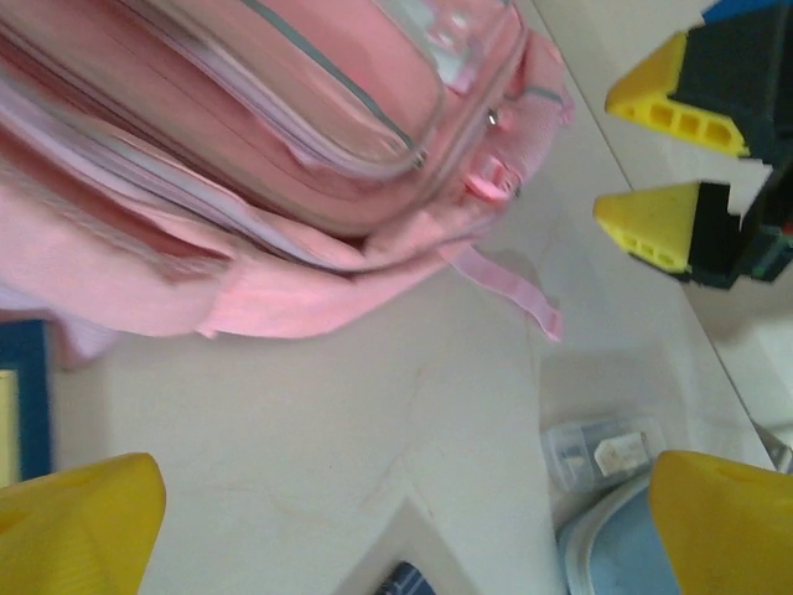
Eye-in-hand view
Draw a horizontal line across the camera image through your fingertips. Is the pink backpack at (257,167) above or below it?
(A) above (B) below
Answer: (A)
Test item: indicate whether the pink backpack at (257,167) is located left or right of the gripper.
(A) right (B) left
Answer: (B)
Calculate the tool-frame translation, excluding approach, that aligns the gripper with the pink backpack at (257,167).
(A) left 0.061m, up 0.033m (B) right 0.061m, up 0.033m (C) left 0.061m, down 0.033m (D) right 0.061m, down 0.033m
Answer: (A)
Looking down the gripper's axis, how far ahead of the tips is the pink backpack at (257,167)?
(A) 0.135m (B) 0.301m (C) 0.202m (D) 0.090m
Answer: (A)
